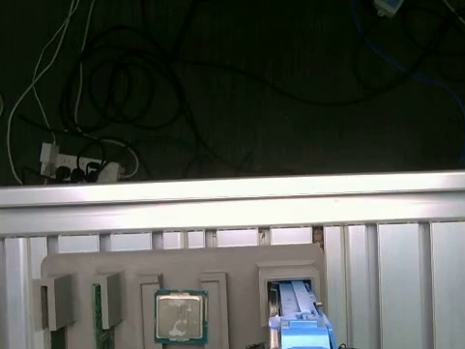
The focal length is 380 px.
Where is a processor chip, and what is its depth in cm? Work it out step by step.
Position in the image: (179, 309)
Opposite edges: (155, 316), (205, 316)
Span in pixels = 205 - 155 = 50 px
Physical span: about 3.5 cm
Distance = focal length * physical span / span in pixels = 380 * 3.5 / 50 = 26.6 cm
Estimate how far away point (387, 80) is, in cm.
110.0
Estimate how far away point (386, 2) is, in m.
1.078
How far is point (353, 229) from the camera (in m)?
0.283
